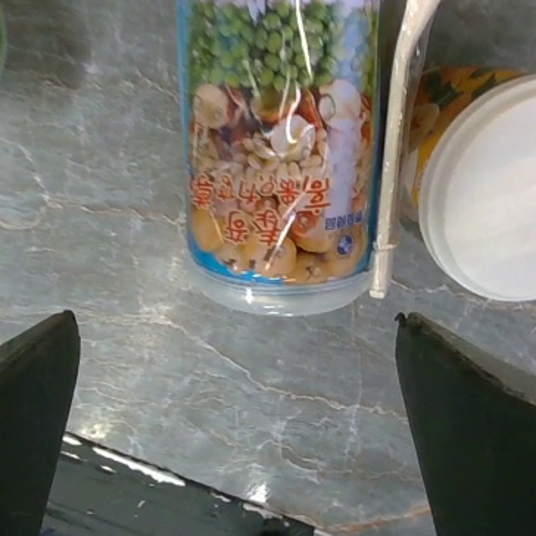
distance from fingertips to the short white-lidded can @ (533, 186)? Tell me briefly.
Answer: Around 92 millimeters, I'd say.
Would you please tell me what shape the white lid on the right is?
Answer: The white lid is round.
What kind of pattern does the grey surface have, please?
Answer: Marble-like veins
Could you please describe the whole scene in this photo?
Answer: Two dark gripper fingers reach in from the lower left and right over a grey, marble-like surface. Beyond them is a clear-based container with a colourful food-themed label and upside-down red characters, with a long, thin pale object beside it. A container with a white lid sits at the right, and something dark and shiny crosses the lower left.
